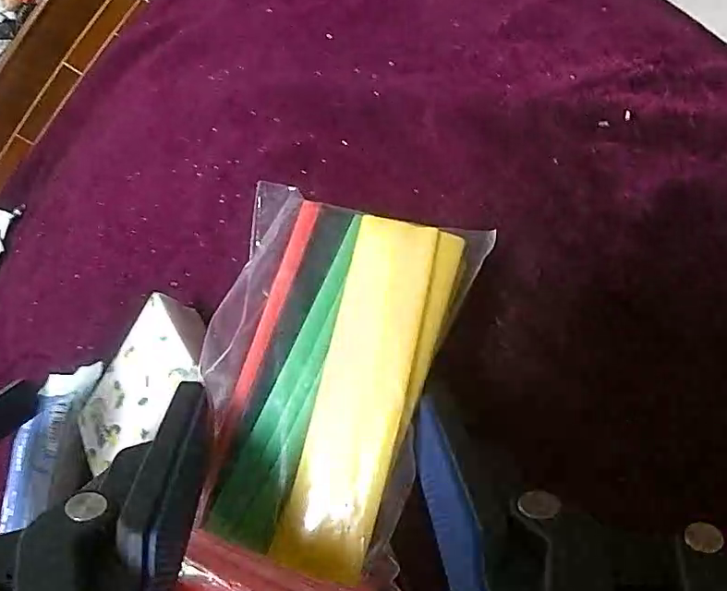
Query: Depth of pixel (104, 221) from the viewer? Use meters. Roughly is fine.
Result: 0.36
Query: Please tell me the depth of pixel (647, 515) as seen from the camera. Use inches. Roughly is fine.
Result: 4
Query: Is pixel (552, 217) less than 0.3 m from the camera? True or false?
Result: True
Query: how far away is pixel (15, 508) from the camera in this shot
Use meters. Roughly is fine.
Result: 0.26
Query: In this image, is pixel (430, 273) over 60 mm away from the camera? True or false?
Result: True
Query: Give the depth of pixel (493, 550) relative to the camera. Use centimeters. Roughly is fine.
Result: 7
